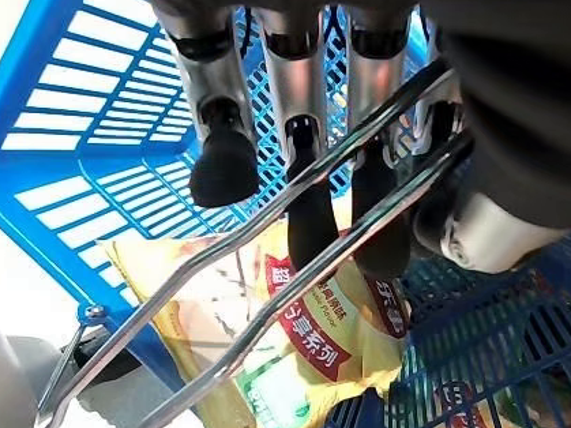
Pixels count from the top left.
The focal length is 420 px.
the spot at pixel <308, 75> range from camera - 0.126 metres
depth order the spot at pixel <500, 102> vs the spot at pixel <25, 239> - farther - the spot at pixel <25, 239>
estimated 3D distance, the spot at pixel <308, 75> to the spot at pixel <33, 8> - 0.218 metres
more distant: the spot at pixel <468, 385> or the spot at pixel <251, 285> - the spot at pixel <468, 385>
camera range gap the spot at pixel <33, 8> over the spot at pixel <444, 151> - 0.166 metres
